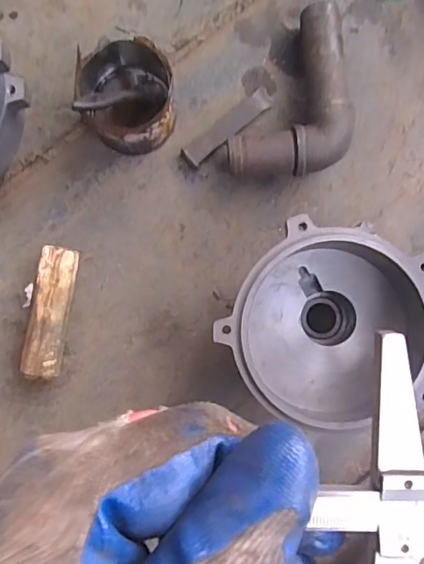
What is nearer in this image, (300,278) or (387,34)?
(300,278)

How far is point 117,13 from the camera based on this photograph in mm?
611

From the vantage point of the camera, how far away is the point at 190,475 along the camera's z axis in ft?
0.428

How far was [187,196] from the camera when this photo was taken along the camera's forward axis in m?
0.585

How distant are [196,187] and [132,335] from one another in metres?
0.192

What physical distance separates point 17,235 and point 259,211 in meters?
0.290

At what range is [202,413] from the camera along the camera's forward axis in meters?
0.140

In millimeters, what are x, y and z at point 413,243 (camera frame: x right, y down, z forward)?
(241, -47, 583)

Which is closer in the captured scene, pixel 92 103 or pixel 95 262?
pixel 92 103

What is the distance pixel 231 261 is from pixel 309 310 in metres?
0.108

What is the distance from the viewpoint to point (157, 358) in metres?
0.574

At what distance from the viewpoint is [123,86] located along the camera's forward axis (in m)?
0.569

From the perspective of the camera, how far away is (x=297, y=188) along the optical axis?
0.588m

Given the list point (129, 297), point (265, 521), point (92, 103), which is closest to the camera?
point (265, 521)

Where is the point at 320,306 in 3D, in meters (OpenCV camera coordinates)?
(0.123, 0.028, 0.554)

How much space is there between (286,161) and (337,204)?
91 millimetres

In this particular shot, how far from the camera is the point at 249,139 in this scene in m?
0.542

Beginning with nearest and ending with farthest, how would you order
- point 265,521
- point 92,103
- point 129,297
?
point 265,521 → point 92,103 → point 129,297

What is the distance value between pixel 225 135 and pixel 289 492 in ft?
1.695

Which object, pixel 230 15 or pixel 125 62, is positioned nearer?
pixel 125 62

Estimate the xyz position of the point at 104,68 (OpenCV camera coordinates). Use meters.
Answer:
(-0.117, -0.233, 0.537)

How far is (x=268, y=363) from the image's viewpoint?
514 mm

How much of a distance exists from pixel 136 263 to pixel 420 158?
0.364m
